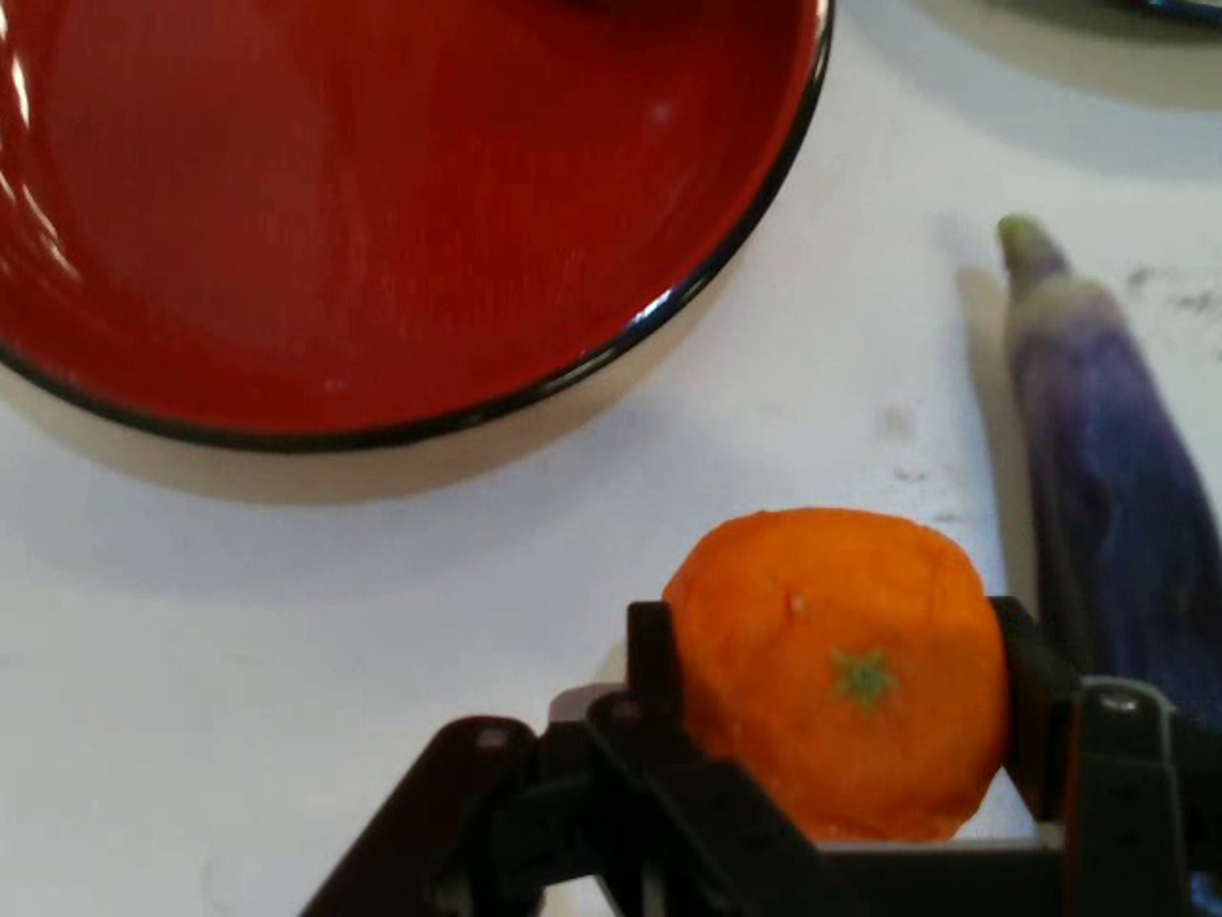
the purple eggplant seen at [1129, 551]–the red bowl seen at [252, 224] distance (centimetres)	22.9
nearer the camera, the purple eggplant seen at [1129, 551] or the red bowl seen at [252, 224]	purple eggplant
